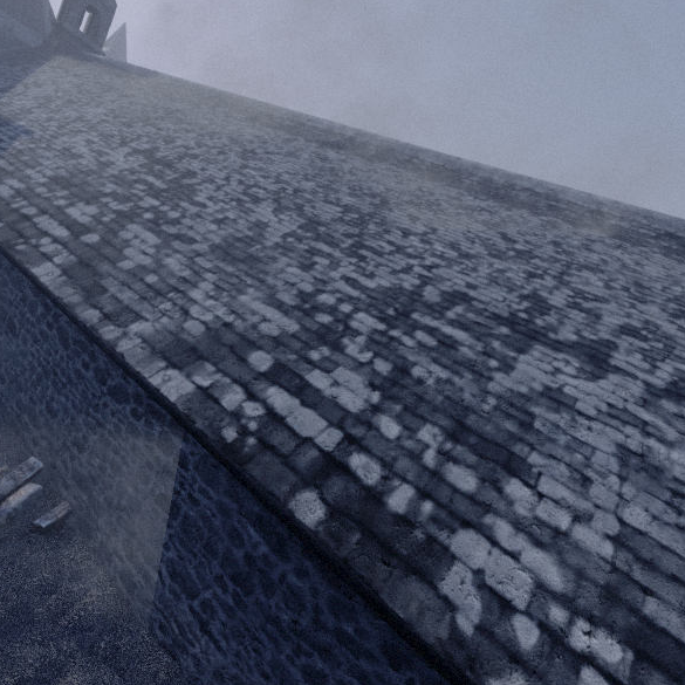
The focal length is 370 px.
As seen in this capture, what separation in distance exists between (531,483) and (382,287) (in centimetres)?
343

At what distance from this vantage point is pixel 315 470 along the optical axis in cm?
374

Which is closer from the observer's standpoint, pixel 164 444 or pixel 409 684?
pixel 409 684

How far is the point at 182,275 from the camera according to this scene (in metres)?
6.04

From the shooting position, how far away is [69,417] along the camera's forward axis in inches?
218

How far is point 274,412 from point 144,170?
25.6 feet

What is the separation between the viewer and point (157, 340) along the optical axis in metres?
4.98

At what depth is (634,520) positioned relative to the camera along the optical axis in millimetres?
3405

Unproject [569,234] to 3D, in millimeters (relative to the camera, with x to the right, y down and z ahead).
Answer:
(4549, -2164, 7390)

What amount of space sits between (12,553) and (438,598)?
499 cm

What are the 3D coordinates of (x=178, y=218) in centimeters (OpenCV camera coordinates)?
(-319, -243, 736)

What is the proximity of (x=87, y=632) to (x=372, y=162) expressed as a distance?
10653mm

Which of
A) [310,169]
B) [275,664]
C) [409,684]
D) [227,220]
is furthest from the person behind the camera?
[310,169]

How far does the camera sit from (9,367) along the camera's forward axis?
647 cm

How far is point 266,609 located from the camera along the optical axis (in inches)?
146

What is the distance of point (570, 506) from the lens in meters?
3.50

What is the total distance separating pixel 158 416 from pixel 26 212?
5819mm

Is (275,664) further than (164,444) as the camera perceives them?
No

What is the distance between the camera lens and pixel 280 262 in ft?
21.0

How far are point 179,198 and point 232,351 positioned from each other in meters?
4.88

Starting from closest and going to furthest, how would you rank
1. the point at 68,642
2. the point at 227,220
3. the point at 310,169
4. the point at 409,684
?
the point at 409,684 → the point at 68,642 → the point at 227,220 → the point at 310,169

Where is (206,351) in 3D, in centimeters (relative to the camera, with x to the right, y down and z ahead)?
(-174, 11, 485)

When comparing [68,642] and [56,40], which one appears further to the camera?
[56,40]
